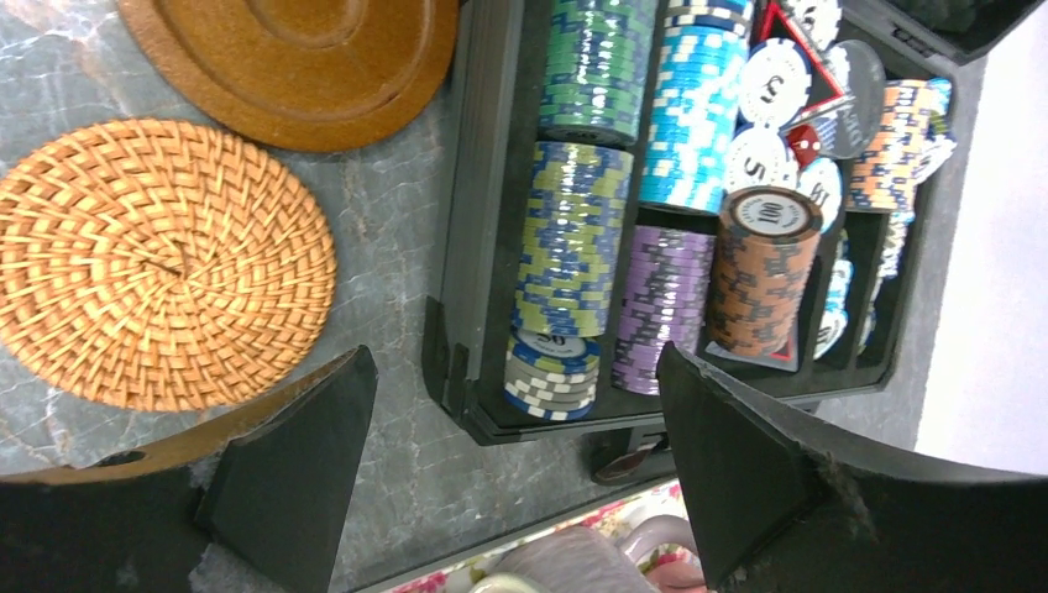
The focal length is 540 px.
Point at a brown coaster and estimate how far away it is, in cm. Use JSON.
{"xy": [314, 73], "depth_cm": 18.3}
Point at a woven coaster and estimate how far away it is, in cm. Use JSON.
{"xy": [168, 246], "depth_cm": 17.3}
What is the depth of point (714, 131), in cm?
20.5
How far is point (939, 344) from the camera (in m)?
0.537
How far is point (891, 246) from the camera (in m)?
0.337
